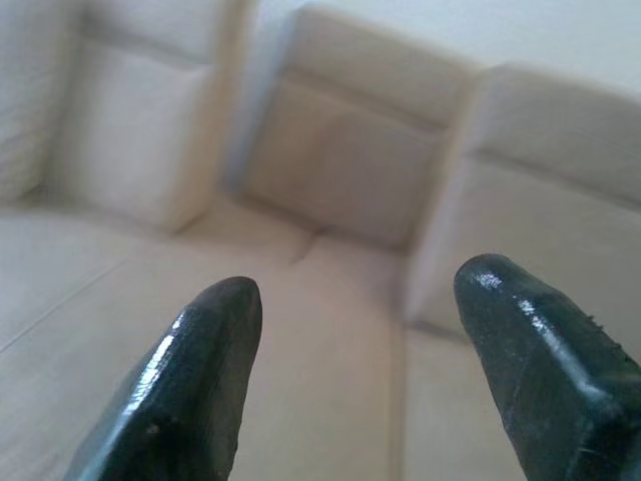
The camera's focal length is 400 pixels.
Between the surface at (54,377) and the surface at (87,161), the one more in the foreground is the surface at (54,377).
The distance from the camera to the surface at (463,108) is 1.097 m.
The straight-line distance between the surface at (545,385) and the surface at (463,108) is 1.163 m.
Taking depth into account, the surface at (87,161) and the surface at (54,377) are 0.522 m apart.
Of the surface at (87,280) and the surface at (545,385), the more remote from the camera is the surface at (87,280).
